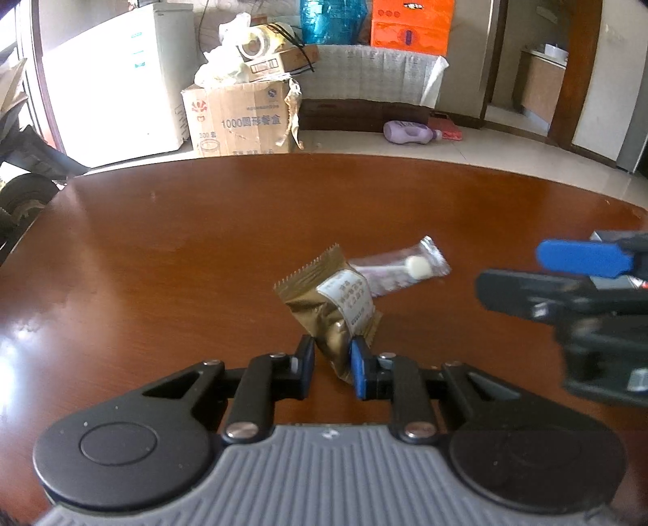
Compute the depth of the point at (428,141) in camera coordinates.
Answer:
About 148 centimetres.
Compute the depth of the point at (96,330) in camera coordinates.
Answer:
About 18 centimetres.
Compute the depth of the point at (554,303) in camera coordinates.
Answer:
About 9 centimetres.
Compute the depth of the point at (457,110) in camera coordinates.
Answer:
About 177 centimetres.
